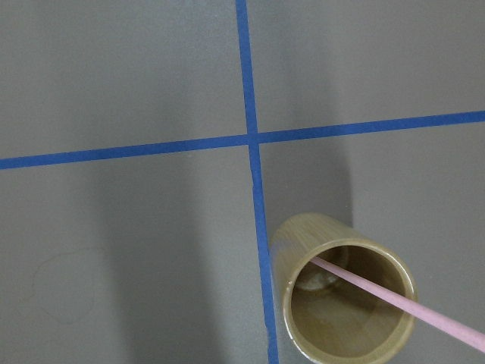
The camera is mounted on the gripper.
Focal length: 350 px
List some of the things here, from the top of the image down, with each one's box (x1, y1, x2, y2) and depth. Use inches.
- bamboo cup: [270, 213, 417, 364]; 10.6 in
- pink straw: [311, 257, 485, 353]; 6.5 in

